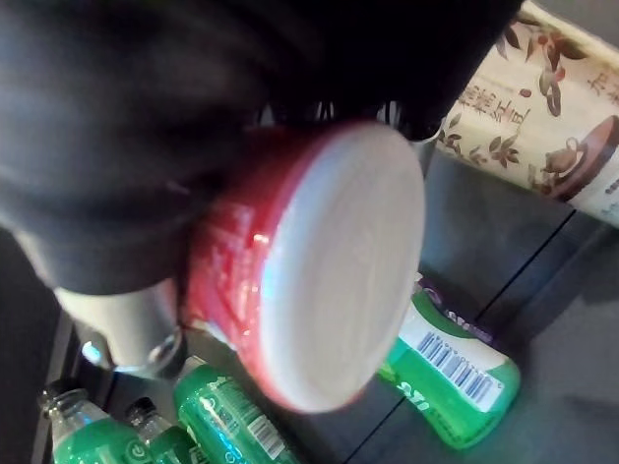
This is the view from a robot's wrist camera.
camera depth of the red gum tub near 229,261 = 0.060 m
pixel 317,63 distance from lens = 0.063 m
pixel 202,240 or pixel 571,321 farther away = pixel 571,321
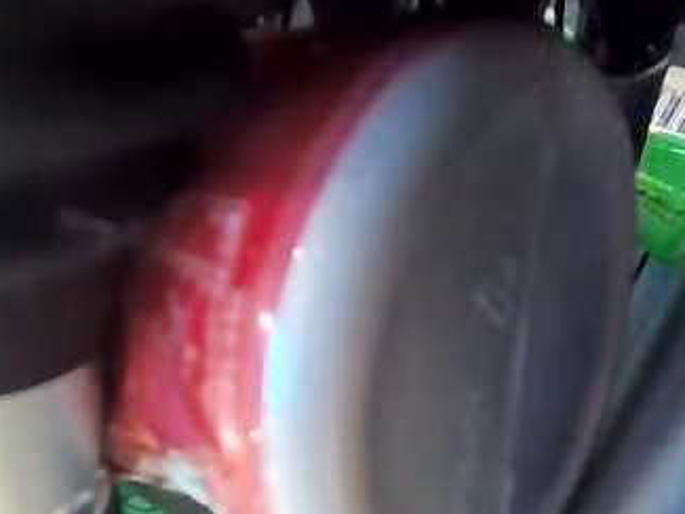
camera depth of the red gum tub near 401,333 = 0.061 m
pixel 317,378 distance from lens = 0.059 m
